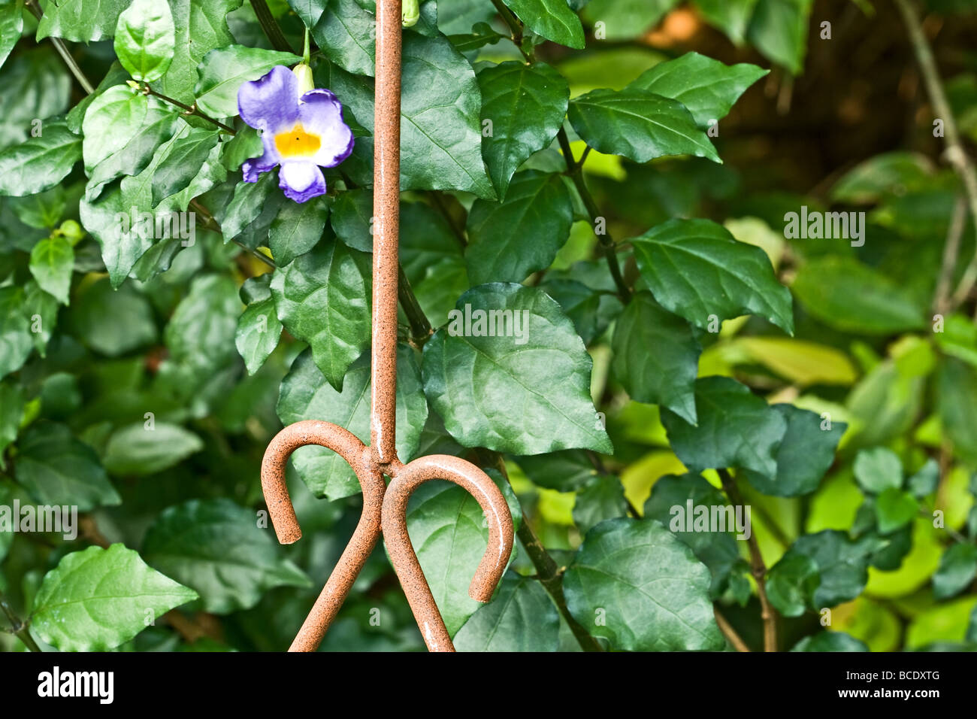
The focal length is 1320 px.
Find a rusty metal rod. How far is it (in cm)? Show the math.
Pixel: (292, 526)
Edge pixels: (316, 422), (318, 647)
Apparent span = sqrt((318 - 316)^2 + (647 - 422)^2) = 225 px
True span ≈ 7.3 cm
Depth = focal length * true span / apparent span = 1320 * 7.3 / 225 = 42.8 cm
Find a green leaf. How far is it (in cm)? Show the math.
Pixel: (512, 374)
Edge pixels: (452, 317), (608, 452)
Apparent span = sqrt((608 - 452)^2 + (452 - 317)^2) = 206 px
True span ≈ 7.5 cm
Depth = focal length * true span / apparent span = 1320 * 7.5 / 206 = 48.1 cm
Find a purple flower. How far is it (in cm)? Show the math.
Pixel: (294, 132)
Edge pixels: (266, 74), (323, 194)
Apparent span = sqrt((323 - 266)^2 + (194 - 74)^2) = 133 px
True span ≈ 4.3 cm
Depth = focal length * true span / apparent span = 1320 * 4.3 / 133 = 42.7 cm
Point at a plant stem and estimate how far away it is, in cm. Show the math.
Pixel: (546, 568)
Edge pixels: (485, 449), (589, 650)
Apparent span = sqrt((589 - 485)^2 + (650 - 449)^2) = 226 px
True span ≈ 9.2 cm
Depth = focal length * true span / apparent span = 1320 * 9.2 / 226 = 53.7 cm
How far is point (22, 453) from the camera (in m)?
0.626
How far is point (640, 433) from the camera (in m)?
0.881
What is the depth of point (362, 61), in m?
0.452
